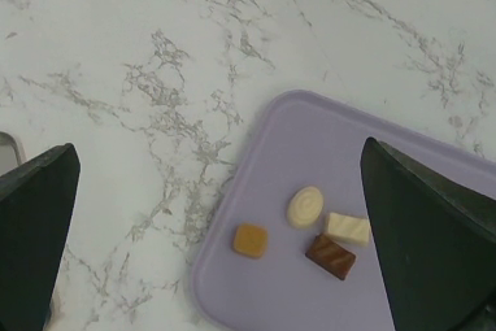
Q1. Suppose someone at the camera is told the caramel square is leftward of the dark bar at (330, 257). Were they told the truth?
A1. Yes.

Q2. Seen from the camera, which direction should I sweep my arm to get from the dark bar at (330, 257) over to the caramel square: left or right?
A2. Left.

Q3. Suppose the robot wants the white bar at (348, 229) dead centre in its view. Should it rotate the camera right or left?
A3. Right.

